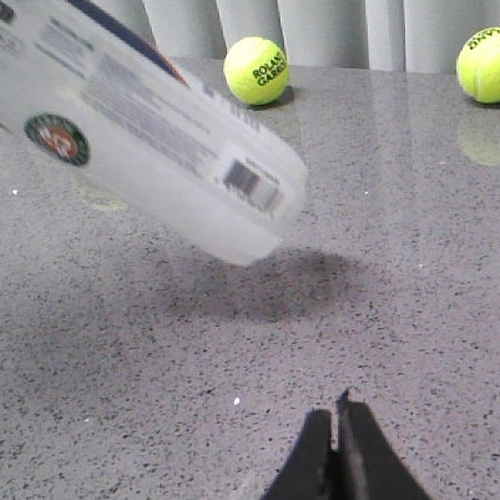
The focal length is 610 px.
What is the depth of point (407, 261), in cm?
40.3
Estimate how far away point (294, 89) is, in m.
0.682
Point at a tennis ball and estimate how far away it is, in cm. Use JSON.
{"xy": [496, 59], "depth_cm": 55.1}
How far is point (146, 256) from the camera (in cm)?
44.5
